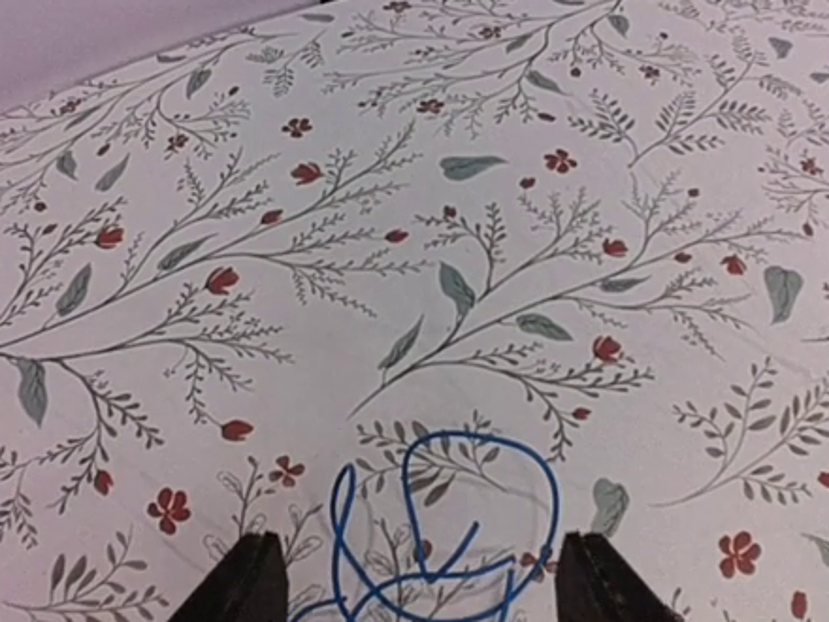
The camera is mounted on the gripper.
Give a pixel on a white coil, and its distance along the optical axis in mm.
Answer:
Not found.
